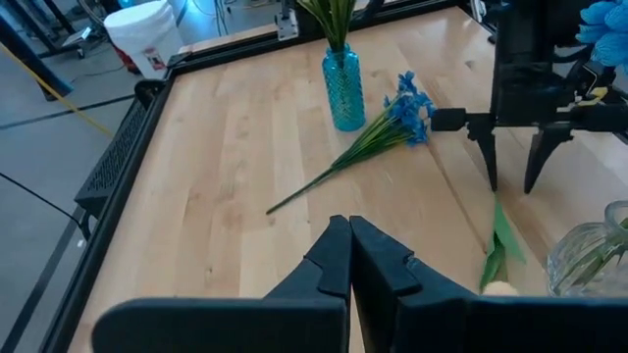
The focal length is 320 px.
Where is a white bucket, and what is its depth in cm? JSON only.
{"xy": [140, 25], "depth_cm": 224.1}
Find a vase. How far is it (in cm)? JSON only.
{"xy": [340, 62], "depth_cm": 46.4}
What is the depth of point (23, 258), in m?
1.816
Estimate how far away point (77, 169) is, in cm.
231.6
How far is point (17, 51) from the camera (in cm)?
297.0
